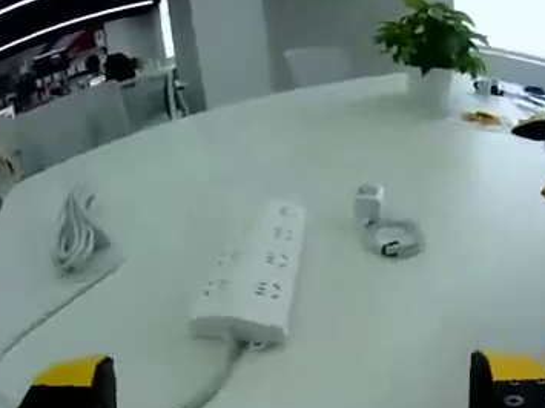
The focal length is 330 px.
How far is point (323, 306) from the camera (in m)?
0.31
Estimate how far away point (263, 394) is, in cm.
23.1
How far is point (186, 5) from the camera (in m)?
2.40
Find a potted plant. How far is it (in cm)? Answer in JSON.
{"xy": [432, 40], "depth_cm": 78.9}
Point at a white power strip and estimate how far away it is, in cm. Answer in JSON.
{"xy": [244, 301], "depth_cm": 28.4}
